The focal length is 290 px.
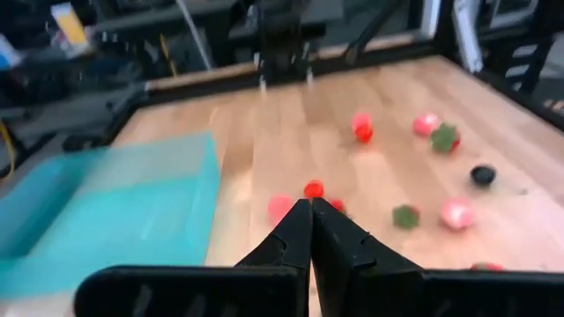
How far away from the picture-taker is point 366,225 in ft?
1.016

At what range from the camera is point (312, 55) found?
2.265 feet

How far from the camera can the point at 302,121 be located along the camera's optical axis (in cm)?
51.1

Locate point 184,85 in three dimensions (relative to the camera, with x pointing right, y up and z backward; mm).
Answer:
(-250, 189, -711)

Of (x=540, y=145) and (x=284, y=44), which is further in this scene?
(x=284, y=44)

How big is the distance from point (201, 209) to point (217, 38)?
0.757m

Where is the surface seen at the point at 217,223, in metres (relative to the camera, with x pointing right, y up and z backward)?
(-0.082, -0.076, -0.349)

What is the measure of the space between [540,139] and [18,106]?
13.721 ft

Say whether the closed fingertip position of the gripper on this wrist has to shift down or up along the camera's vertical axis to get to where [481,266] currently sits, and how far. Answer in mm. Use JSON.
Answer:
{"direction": "down", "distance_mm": 68}

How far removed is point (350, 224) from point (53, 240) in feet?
1.438

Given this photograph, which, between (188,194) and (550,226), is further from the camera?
(188,194)

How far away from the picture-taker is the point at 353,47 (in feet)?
2.050

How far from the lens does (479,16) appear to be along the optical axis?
2.300 feet

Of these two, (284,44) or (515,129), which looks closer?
(515,129)

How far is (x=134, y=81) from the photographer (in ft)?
9.291

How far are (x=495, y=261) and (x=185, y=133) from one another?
1.633ft

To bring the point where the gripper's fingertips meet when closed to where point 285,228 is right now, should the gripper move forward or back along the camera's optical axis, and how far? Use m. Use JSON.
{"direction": "back", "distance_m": 0.032}

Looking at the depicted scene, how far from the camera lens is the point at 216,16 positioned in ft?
2.858

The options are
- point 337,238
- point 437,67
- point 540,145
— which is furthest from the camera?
point 437,67

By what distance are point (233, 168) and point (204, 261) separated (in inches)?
6.31

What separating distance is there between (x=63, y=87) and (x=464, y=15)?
12.353 feet

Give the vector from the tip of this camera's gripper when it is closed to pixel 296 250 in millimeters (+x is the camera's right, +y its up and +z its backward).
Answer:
(-7, -1, 44)

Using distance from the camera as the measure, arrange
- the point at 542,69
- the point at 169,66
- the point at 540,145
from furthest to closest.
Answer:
the point at 169,66
the point at 542,69
the point at 540,145

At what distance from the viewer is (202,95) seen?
672 mm

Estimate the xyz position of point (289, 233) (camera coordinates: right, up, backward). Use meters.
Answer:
(0.001, -0.019, -0.074)

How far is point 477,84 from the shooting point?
20.40 inches

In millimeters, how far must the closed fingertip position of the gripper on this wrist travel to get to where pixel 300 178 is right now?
281
